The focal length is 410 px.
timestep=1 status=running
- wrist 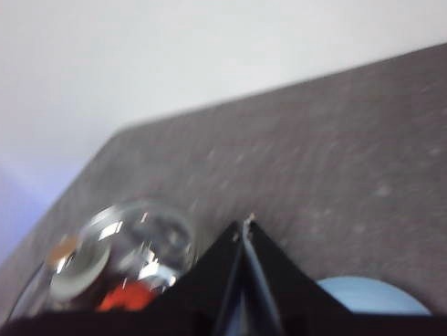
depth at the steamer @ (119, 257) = 53.3 centimeters
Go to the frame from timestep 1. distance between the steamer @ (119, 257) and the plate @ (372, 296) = 30.6 centimeters
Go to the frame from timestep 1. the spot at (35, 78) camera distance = 111.8 centimeters
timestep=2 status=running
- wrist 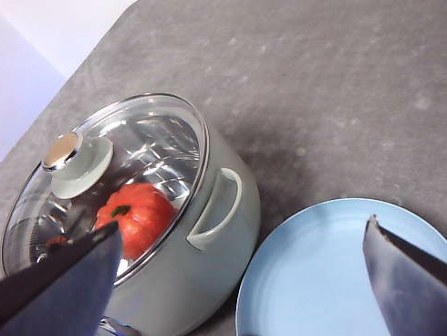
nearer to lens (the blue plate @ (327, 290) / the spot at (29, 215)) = the blue plate @ (327, 290)
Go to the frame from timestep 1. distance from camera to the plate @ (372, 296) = 40.9 centimeters
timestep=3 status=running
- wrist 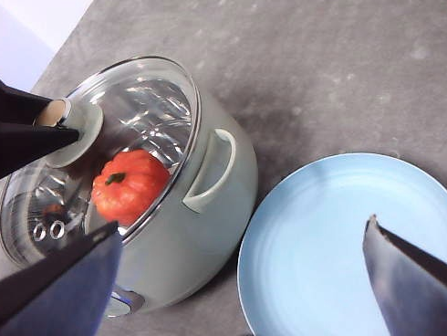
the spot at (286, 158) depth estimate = 45.7 centimeters
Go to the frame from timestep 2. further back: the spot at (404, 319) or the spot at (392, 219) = the spot at (392, 219)
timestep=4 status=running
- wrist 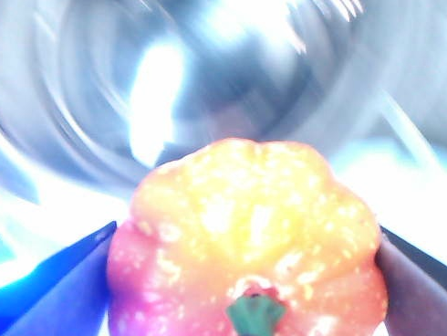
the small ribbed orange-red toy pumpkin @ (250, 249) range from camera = 9.1 centimeters
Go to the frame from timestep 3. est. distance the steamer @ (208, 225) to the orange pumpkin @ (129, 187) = 9.6 centimeters
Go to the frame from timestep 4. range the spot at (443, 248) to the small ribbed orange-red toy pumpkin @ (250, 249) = 26.8 centimeters
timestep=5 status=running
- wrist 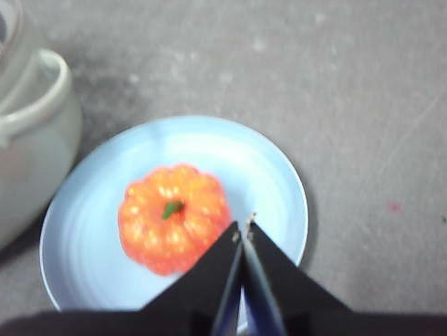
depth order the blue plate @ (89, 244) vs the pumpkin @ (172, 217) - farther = the blue plate
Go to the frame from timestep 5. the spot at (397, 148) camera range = 36.1 centimeters
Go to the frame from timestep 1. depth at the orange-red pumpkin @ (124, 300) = 44.9 centimeters
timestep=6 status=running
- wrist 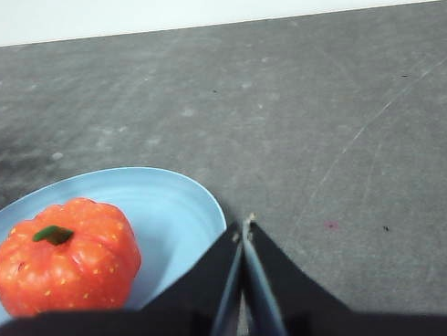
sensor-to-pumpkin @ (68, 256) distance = 23.3 centimeters
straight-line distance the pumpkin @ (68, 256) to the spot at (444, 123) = 33.1 centimeters
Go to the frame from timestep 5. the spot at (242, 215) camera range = 33.6 centimeters
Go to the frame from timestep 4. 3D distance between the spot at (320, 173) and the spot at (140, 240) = 4.8 centimeters
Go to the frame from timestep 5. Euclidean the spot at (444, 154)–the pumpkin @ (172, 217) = 24.3 centimeters
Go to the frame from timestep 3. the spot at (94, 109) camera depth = 38.8 centimeters
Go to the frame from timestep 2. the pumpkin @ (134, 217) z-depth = 41.8 centimeters
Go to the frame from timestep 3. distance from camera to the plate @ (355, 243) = 36.9 centimeters
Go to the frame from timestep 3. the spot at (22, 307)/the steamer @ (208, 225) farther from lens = the steamer @ (208, 225)
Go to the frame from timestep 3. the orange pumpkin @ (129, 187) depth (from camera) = 41.0 centimeters
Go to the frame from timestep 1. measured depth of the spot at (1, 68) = 113.0 centimeters
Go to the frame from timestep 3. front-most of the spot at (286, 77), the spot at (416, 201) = the spot at (416, 201)
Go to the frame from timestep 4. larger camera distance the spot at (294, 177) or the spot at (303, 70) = the spot at (303, 70)
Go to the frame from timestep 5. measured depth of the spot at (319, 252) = 31.4 centimeters
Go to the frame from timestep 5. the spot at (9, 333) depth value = 5.5 centimeters
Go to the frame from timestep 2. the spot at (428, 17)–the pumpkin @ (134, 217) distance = 44.3 centimeters
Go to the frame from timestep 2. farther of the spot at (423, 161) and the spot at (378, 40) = the spot at (378, 40)
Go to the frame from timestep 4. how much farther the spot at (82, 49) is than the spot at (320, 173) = 18.8 centimeters
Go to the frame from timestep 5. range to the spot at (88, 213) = 34.8 centimeters
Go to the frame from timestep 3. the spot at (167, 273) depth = 36.9 centimeters
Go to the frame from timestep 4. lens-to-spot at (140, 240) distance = 10.2 centimeters
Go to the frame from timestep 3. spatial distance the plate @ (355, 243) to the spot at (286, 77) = 24.2 centimeters
